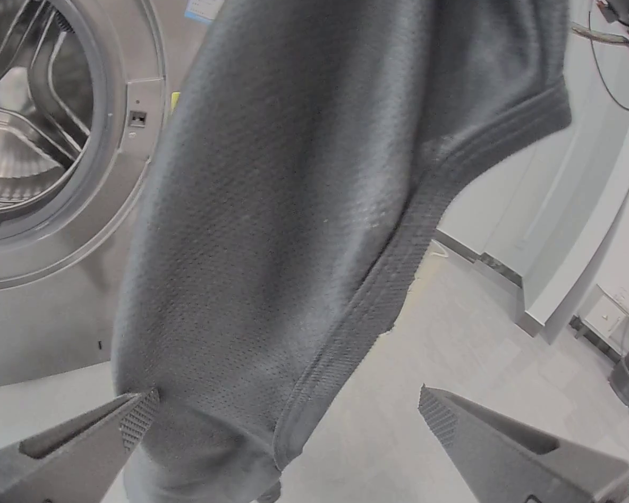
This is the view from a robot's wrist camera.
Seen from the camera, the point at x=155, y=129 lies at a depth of 299 mm.
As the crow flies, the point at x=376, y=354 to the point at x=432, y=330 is 356 mm.
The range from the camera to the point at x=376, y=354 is 780 mm.
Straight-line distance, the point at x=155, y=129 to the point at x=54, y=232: 193 mm.
